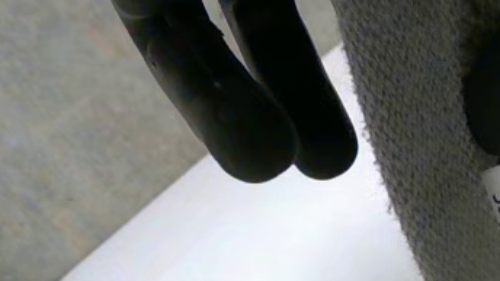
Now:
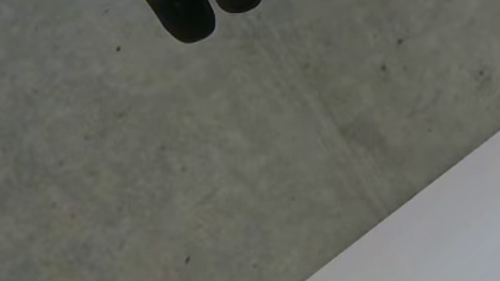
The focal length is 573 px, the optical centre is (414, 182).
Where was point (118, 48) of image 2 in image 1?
out of view
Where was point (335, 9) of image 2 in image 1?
out of view
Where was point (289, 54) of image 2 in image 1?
out of view
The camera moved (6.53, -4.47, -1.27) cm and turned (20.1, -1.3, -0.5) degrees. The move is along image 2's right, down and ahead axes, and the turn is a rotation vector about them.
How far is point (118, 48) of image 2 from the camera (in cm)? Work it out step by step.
Same point in image 1: out of view, so can't triangulate
Estimated depth ≈ 57.4 cm
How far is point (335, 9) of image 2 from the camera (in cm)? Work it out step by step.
Same point in image 1: out of view, so can't triangulate
Estimated depth ≈ 66.1 cm
